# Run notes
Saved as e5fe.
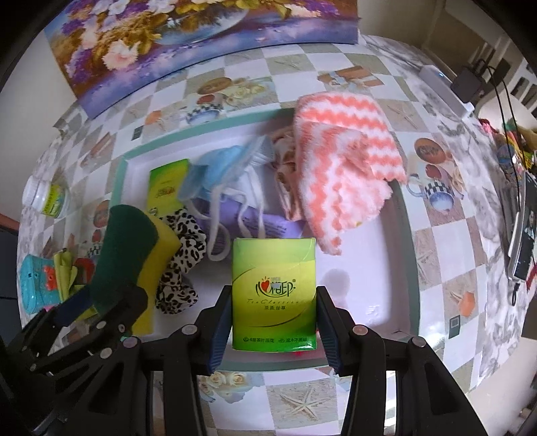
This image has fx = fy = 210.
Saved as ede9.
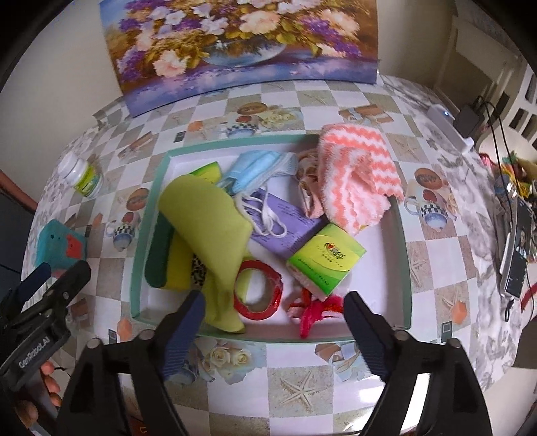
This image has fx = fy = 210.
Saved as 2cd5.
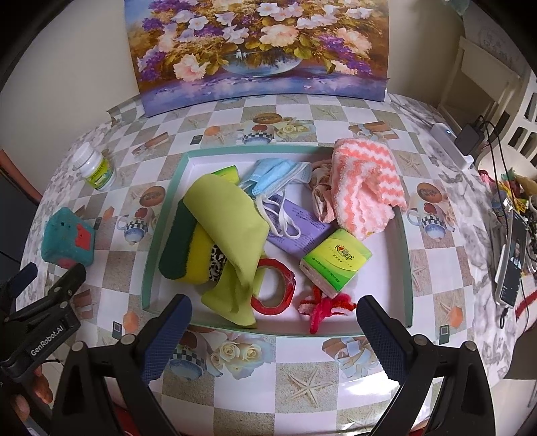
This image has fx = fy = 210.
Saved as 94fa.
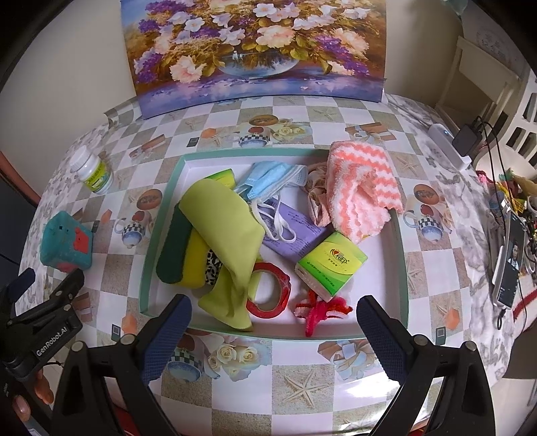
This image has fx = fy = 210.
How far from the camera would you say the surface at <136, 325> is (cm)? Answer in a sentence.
Looking through the camera, the surface at <136, 325> is about 20.8 centimetres away.
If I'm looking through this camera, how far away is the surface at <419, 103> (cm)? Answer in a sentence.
The surface at <419, 103> sits 37.7 centimetres from the camera.
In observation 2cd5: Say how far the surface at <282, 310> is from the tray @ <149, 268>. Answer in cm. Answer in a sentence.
The distance of the surface at <282, 310> from the tray @ <149, 268> is about 16.0 centimetres.
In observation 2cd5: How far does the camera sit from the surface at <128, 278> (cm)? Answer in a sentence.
The surface at <128, 278> lies at roughly 23.4 centimetres from the camera.
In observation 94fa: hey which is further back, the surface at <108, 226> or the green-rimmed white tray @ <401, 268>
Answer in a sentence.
Comparing the surface at <108, 226> with the green-rimmed white tray @ <401, 268>, the object at greater depth is the surface at <108, 226>.
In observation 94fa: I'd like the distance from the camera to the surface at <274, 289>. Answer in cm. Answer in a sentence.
The photo places the surface at <274, 289> at a depth of 21.8 centimetres.
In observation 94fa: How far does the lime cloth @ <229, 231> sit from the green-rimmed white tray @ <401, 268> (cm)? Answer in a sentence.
distance from the green-rimmed white tray @ <401, 268> to the lime cloth @ <229, 231> is roughly 18.6 centimetres
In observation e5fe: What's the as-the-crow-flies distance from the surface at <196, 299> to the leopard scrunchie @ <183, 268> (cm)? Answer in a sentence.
The estimated distance from the leopard scrunchie @ <183, 268> to the surface at <196, 299> is 4.1 centimetres.
